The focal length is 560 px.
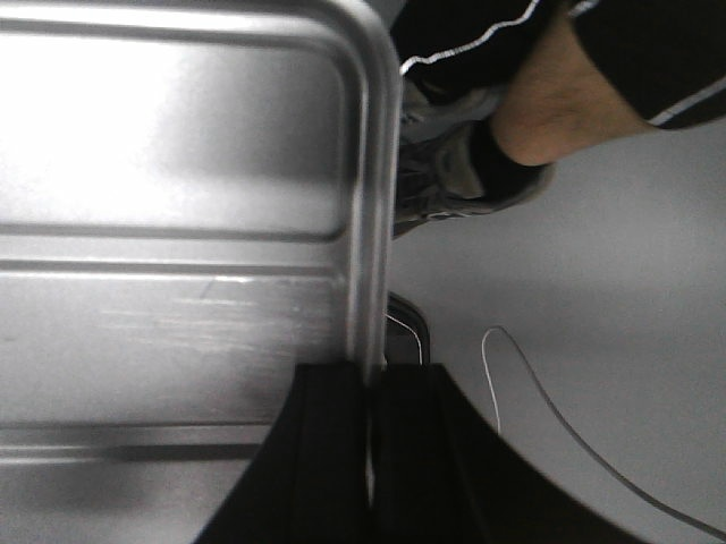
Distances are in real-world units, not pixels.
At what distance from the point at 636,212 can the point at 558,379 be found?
1.066 feet

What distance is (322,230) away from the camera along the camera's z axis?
0.363ft

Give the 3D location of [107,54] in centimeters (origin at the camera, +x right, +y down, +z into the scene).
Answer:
(-5.0, -3.9, 11.2)

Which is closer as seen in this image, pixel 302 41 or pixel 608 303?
pixel 302 41

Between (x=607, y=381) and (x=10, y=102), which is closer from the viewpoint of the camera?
(x=10, y=102)

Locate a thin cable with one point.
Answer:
[558,415]

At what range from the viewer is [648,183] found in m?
1.016

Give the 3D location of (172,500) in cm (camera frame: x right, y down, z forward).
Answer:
(-4.9, 6.4, 14.6)

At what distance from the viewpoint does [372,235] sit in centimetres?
11.7

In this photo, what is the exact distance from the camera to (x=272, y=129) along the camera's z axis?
0.330 feet

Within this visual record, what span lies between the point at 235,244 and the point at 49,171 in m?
0.036

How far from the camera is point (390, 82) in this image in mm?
111

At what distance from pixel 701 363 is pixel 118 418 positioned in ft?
3.745

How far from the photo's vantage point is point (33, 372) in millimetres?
118

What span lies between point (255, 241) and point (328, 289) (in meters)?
0.019

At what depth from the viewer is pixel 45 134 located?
116 millimetres

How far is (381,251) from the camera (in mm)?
119

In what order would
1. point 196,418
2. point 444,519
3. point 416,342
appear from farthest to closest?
point 416,342 → point 196,418 → point 444,519
